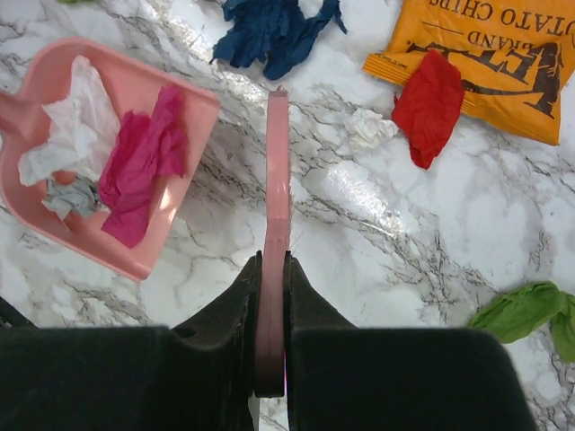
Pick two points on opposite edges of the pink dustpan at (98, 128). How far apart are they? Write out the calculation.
True size ≈ 14.2 cm
Opposite edges: (52, 238), (129, 57)
Size in the image = √((129 - 52)² + (238 - 57)²) = 197 px
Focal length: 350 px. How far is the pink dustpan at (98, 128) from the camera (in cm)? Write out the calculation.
Distance from the camera = focal length × true size / size in the image = 350 × 14.2 / 197 = 25.2 cm
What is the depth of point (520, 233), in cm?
34.3
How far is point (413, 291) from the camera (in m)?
0.35
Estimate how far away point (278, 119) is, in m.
0.17
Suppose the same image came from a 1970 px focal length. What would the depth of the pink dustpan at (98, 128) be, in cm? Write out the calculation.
Distance from the camera = focal length × true size / size in the image = 1970 × 14.2 / 197 = 142.0 cm
